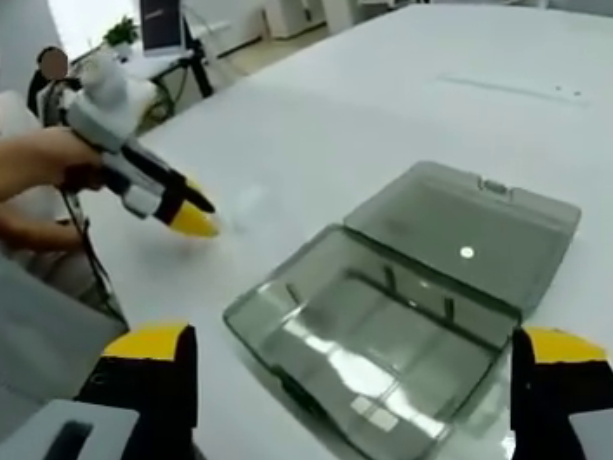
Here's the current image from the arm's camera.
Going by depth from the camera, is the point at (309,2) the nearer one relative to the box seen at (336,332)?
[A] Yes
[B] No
B

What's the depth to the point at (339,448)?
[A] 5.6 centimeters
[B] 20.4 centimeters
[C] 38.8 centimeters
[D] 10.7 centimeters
B

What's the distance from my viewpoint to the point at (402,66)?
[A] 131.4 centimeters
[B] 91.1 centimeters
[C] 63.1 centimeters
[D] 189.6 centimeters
C

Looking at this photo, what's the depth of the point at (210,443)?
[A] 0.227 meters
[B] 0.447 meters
A

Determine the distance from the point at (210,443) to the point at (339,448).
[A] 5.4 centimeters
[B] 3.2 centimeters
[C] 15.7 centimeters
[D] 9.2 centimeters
D

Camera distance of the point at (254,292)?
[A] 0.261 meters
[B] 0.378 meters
A

